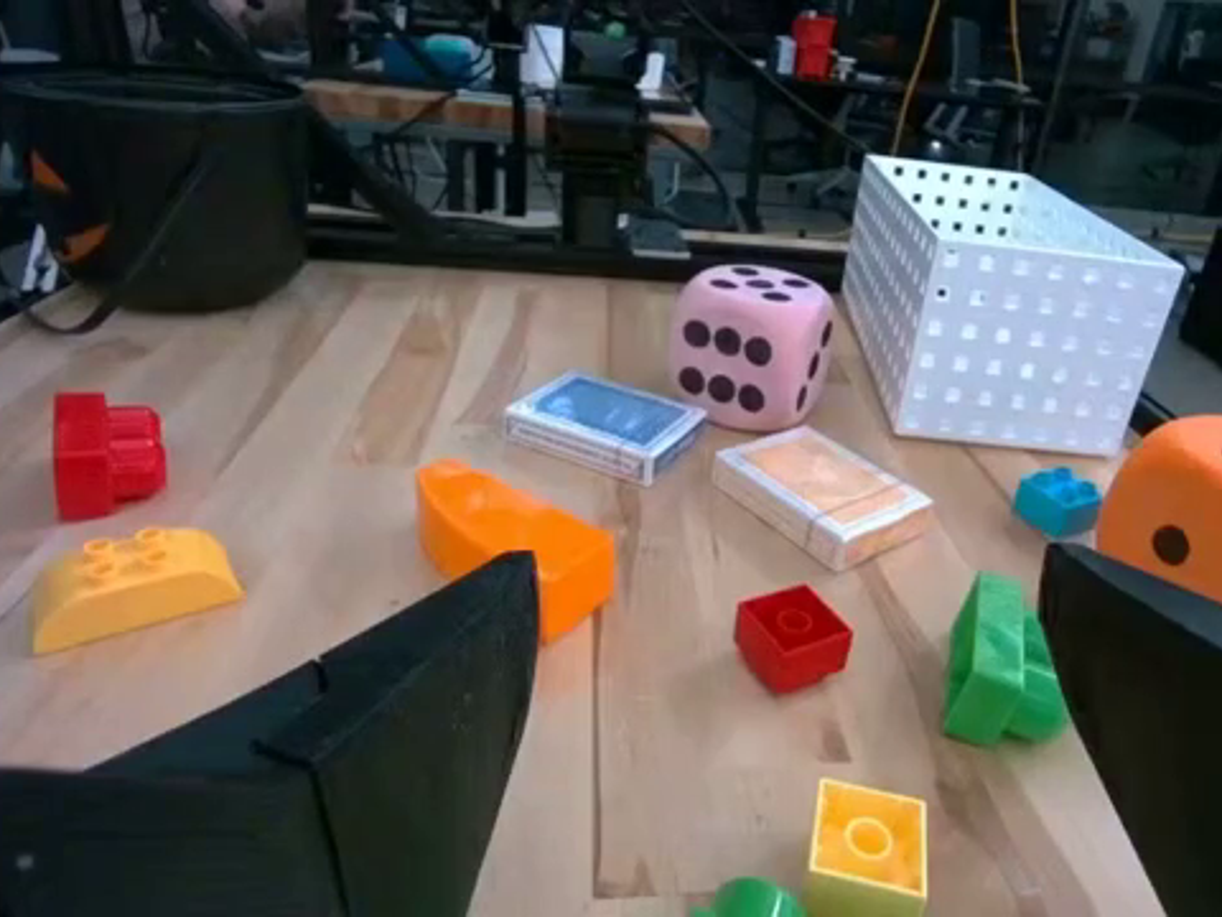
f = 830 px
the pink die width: 3.6 inches
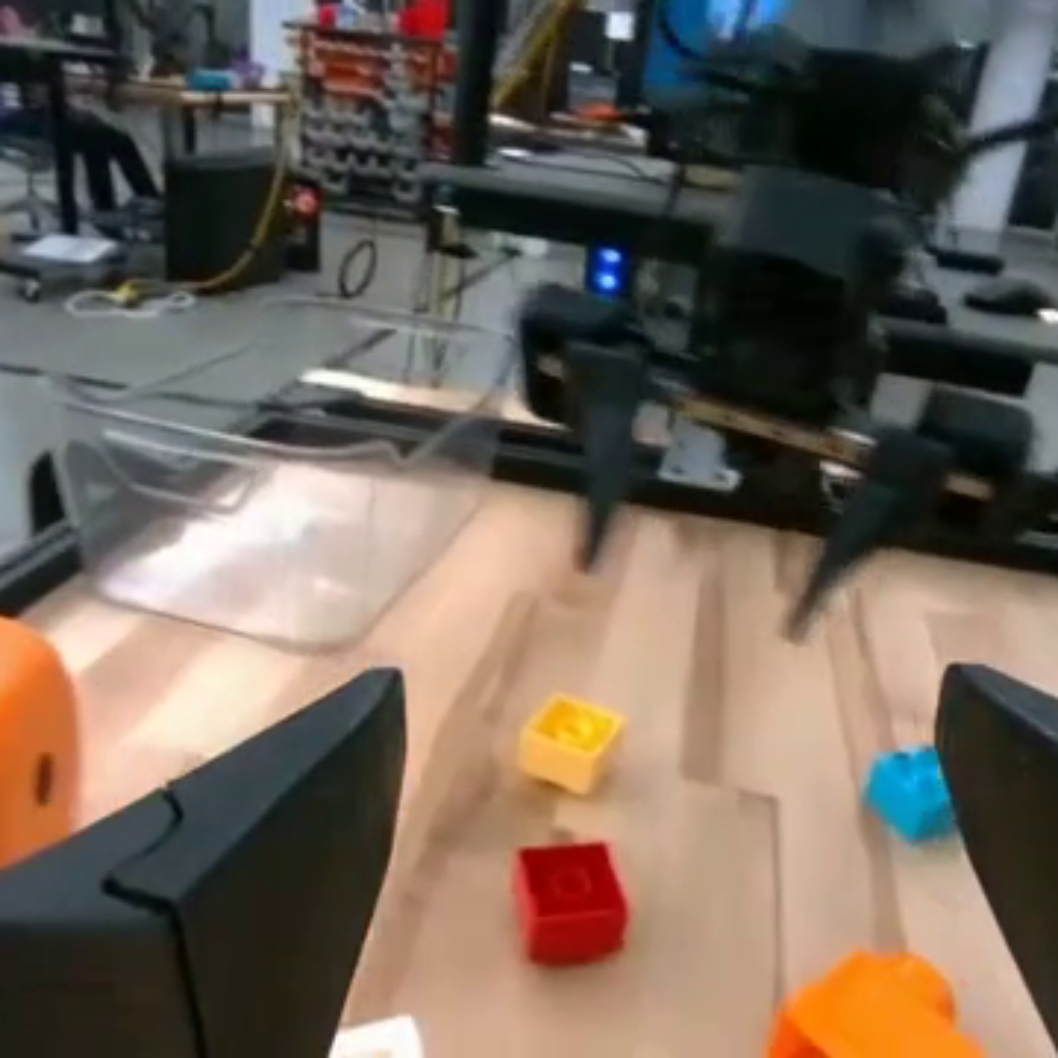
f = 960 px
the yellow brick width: 1.4 inches
